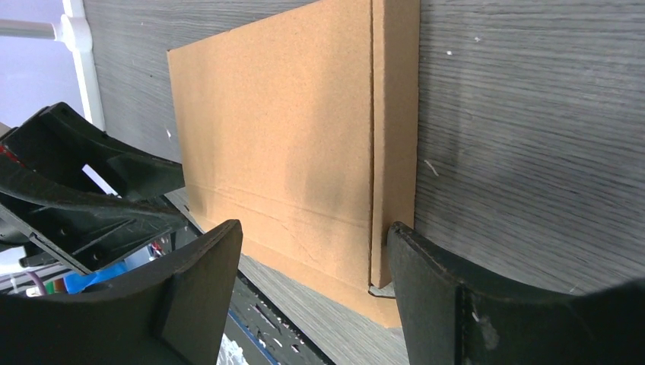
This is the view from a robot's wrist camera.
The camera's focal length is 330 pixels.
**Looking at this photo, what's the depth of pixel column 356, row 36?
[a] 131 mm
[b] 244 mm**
a

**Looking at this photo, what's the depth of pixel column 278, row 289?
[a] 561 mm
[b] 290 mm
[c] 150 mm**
b

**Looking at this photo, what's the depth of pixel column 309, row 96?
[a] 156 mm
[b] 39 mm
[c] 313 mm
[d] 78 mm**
a

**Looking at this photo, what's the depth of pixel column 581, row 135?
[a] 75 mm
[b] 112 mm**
b

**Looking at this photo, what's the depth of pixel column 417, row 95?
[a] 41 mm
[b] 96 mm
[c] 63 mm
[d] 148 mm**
d

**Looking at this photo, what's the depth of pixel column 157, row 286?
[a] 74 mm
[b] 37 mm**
a

